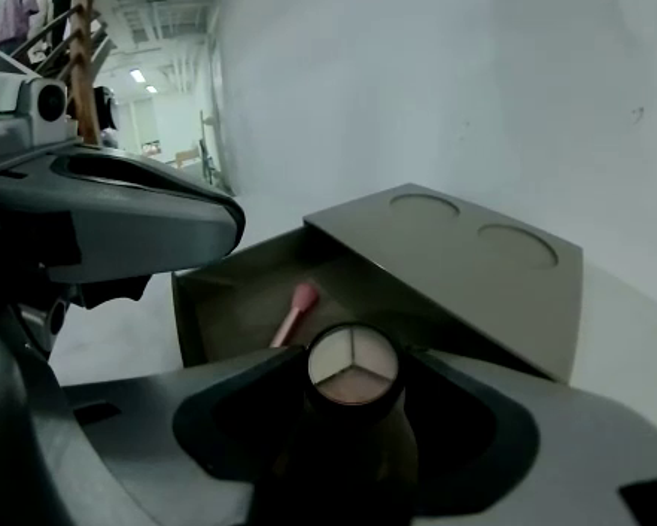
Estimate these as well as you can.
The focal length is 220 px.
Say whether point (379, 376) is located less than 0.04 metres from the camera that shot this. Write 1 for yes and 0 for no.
0
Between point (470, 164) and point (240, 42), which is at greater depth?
point (240, 42)
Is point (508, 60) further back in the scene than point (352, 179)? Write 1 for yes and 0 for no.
0
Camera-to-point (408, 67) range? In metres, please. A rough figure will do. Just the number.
0.31
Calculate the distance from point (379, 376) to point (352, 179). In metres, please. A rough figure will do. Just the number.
0.57
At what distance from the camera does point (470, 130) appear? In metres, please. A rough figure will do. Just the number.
0.27
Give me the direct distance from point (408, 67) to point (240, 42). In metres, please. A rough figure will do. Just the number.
1.50
